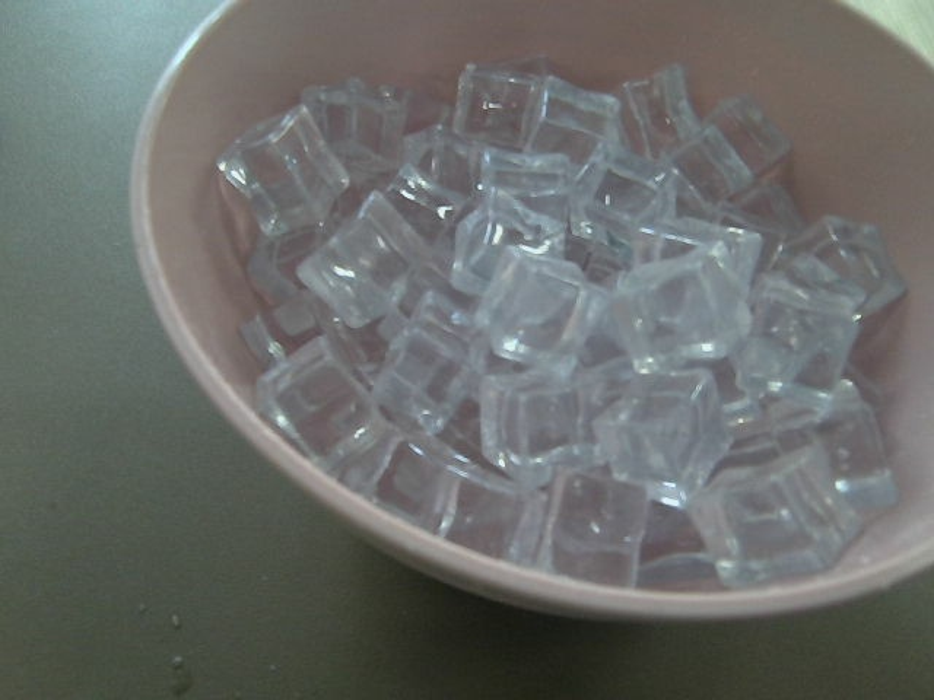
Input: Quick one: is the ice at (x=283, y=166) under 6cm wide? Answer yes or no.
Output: yes
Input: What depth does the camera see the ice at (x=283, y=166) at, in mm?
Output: 175mm
